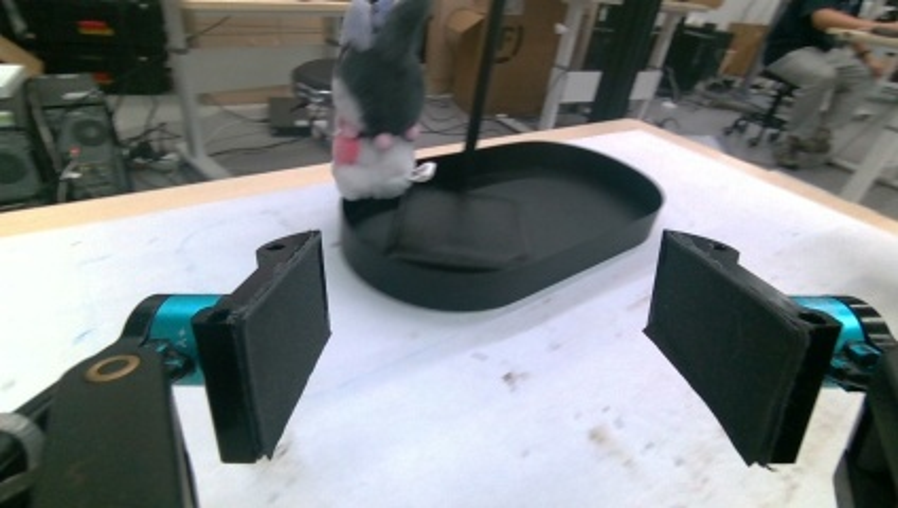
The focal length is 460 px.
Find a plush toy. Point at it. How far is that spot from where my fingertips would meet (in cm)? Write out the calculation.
Where the fingertips would meet: at (488, 284), depth ≈ 11.4 cm
Plush toy: at (378, 79), depth ≈ 27.9 cm
Forward = object depth − fingertip depth = 27.9 − 11.4 = 16.5 cm
Right of the fingertips ≈ -5.3 cm
Down from the fingertips ≈ -11.4 cm
Total distance = √(forward² + right² + down²) = √(16.5² + (-5.3)² + (-11.4)²) = 20.7 cm
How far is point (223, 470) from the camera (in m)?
0.18
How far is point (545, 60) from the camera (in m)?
2.55
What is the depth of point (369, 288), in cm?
29.1
